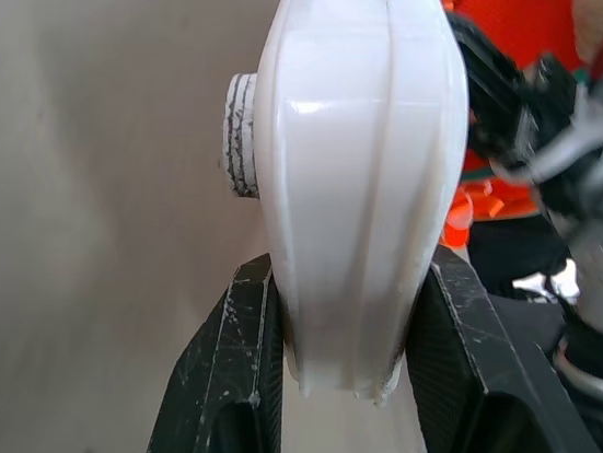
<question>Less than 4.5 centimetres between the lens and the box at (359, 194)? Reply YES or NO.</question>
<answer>NO</answer>
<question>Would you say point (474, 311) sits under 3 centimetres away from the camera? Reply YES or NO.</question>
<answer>NO</answer>
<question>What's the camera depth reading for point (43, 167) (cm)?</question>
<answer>9.6 centimetres</answer>
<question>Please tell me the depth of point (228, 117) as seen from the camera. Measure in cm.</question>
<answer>6.9 centimetres</answer>
